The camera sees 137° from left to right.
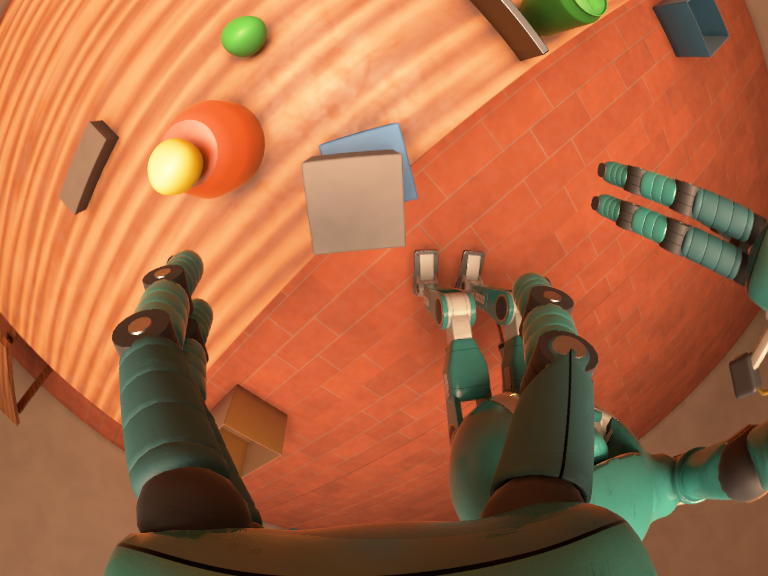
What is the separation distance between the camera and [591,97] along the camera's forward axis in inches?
39.03

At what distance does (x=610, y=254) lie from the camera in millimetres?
1364

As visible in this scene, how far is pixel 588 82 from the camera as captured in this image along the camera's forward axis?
37.76 inches

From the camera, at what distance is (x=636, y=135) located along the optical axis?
1068 millimetres

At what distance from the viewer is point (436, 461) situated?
204.8cm

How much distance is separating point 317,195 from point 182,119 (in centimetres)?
15.7

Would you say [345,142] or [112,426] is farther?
[112,426]

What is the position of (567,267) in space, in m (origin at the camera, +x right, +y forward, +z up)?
(0.889, 1.375, 0.099)

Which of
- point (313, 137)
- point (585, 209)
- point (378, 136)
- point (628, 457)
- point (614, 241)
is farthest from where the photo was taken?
point (614, 241)

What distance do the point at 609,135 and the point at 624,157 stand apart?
0.486ft

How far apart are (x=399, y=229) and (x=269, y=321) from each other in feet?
4.063

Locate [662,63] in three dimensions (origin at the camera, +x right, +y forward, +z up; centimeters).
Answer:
(139.5, 87.4, 112.4)

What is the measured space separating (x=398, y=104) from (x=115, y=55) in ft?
1.271

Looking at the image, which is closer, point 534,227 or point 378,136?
point 378,136

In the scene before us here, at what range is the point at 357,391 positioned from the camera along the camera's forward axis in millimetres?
1618

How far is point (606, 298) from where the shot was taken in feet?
4.909

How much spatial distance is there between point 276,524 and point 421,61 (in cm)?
368.5

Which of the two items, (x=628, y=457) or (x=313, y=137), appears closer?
(x=313, y=137)

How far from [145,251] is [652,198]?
0.545 metres

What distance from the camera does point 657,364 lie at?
190.4 cm

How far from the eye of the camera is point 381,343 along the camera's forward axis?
147.7cm

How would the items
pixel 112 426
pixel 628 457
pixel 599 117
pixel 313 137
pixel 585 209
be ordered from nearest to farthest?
1. pixel 313 137
2. pixel 628 457
3. pixel 599 117
4. pixel 585 209
5. pixel 112 426

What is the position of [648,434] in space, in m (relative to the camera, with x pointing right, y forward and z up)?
(3.056, 2.529, -1.693)
